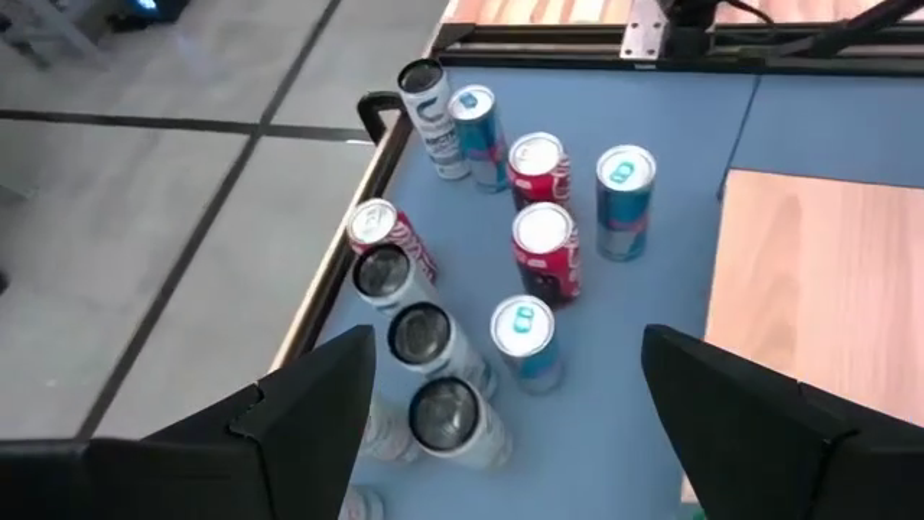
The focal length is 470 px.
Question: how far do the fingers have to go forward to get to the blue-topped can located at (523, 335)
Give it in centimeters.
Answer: 23.2 cm or so.

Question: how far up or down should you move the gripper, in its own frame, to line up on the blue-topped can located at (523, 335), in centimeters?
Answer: It's 12.6 cm down in the gripper's frame.

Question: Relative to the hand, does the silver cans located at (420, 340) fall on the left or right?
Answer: The silver cans located at (420, 340)? left.

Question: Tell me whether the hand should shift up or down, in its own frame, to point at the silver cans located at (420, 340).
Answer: Shift down.

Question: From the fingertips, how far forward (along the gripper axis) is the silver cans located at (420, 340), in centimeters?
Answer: Around 22.9 cm forward.

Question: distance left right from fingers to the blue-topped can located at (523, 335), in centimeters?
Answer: 3.5 cm right, approximately.

